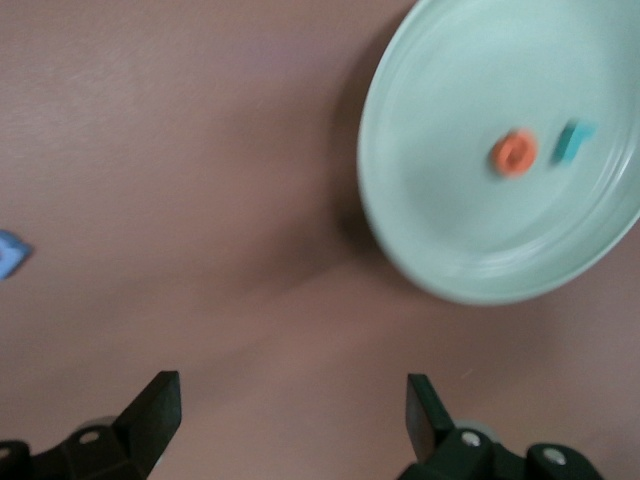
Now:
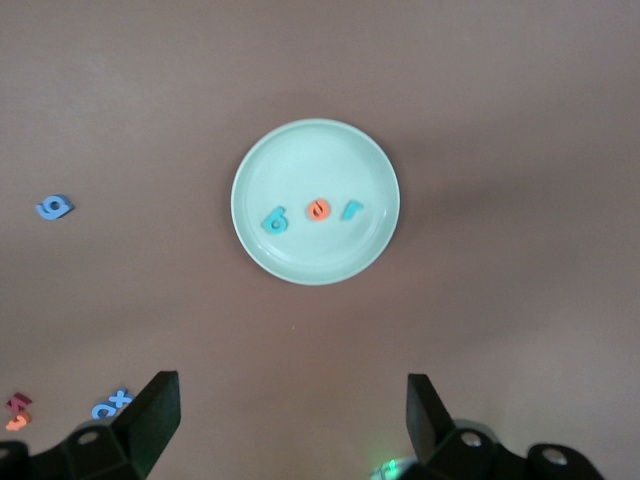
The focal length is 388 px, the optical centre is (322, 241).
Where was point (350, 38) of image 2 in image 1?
out of view
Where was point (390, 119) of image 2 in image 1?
out of view
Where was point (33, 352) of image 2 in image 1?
out of view
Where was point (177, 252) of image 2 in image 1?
[252, 292]
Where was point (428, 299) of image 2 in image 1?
out of view
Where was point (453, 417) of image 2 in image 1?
on the gripper
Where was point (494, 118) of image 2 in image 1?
out of view
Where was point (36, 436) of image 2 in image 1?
out of view
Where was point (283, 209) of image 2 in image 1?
[448, 165]
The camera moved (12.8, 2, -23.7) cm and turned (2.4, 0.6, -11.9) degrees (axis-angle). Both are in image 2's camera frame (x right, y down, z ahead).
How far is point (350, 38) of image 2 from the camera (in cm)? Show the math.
Match in image 1: out of view, so can't triangulate
Depth by eye ≈ 42.3 cm
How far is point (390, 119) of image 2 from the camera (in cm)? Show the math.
Match in image 1: out of view, so can't triangulate
Depth by eye ≈ 45.6 cm
